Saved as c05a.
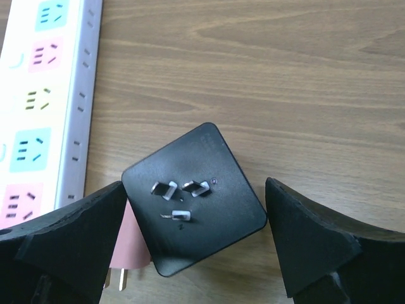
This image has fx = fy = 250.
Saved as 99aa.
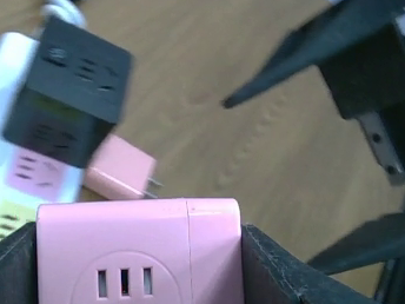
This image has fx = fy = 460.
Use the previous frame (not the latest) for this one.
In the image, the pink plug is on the left.
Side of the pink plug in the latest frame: left.
